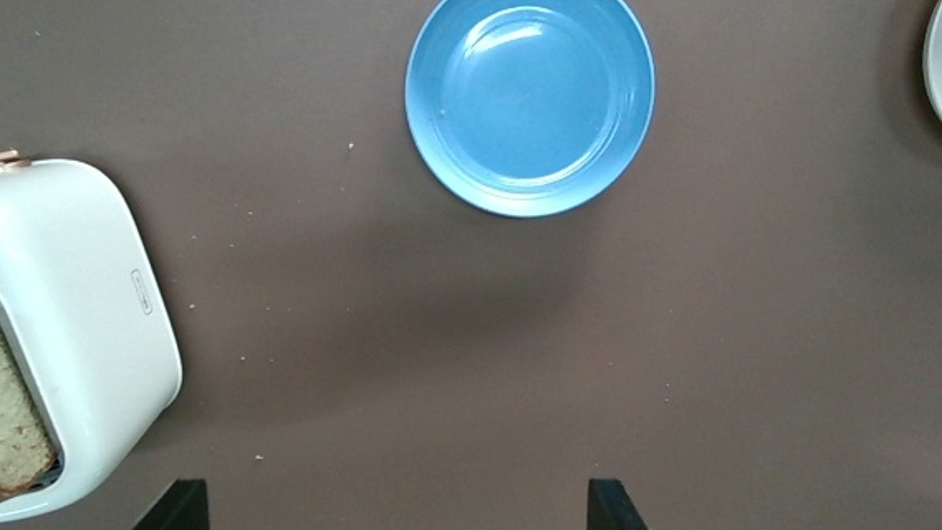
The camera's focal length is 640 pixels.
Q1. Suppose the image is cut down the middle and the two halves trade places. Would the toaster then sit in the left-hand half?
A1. No

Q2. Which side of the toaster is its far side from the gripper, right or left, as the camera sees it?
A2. Left

